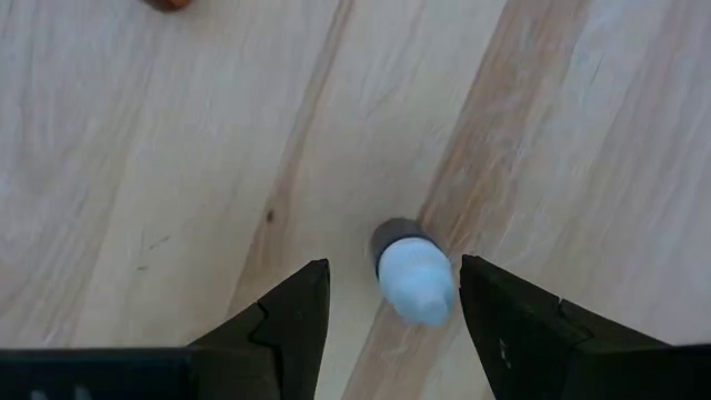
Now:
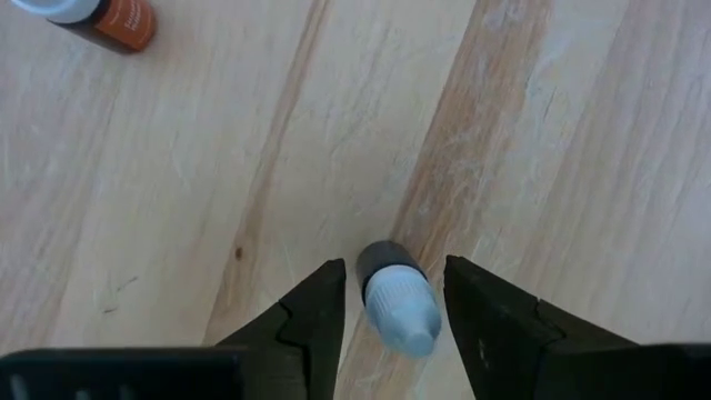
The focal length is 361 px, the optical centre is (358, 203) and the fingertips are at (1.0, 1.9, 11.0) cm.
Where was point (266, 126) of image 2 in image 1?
[302, 88]
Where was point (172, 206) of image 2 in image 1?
[206, 168]
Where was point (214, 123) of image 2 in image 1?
[251, 85]
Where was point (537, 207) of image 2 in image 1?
[578, 180]
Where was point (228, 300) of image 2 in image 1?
[258, 262]
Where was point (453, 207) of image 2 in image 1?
[489, 177]
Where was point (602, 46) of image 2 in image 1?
[659, 8]
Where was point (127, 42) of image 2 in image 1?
[170, 0]
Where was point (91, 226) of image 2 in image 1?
[127, 184]
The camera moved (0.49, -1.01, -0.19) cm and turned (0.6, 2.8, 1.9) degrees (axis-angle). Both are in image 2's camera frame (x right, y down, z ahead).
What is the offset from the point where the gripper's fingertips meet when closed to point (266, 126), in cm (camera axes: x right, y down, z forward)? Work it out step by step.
Match in image 1: (302, 88)
Lens distortion: small
Without the rotation = (302, 88) rotated by (-0.6, -2.8, -1.9) degrees = (280, 93)
Parallax in y = 93 − 126 = -33 px
Pixels from centre = 93 − 203 = -110 px
Depth = (focal length × move down − pixels from centre × move ahead) ÷ parallax = (361 × (-1.01) − (-110) × (-0.19)) ÷ (-33) = (-364.61 − 20.9) ÷ (-33) = -385.51 ÷ (-33) = 11.7 cm
Right of the camera = (x − centre x) × depth ÷ focal length = (266 − 358) × 11.7 ÷ 361 = -3.0 cm
Down from the camera = (y − centre y) × depth ÷ focal length = (126 − 203) × 11.7 ÷ 361 = -2.5 cm
Offset = (right, down, depth) − fingertips = (-3.0, -2.5, 11.7) − (1.0, 1.9, 11.0) = (-4.0, -4.4, 0.7) cm
Between the fingers? no
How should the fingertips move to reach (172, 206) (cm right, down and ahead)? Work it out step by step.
Match in image 1: (206, 168)
Lens distortion: small
Without the rotation = (206, 168) rotated by (-0.6, -2.8, -1.9) degrees = (184, 177)
Parallax in y = 177 − 206 = -29 px
Pixels from centre = 177 − 203 = -26 px
Depth = (focal length × move down − pixels from centre × move ahead) ÷ parallax = (361 × (-1.01) − (-26) × (-0.19)) ÷ (-29) = (-364.61 − 4.94) ÷ (-29) = -369.55 ÷ (-29) = 12.7 cm
Right of the camera = (x − centre x) × depth ÷ focal length = (172 − 358) × 12.7 ÷ 361 = -6.5 cm
Down from the camera = (y − centre y) × depth ÷ focal length = (206 − 203) × 12.7 ÷ 361 = 0.1 cm
Offset = (right, down, depth) − fingertips = (-6.5, 0.1, 12.7) − (1.0, 1.9, 11.0) = (-7.5, -1.8, 1.7) cm
Between the fingers? no
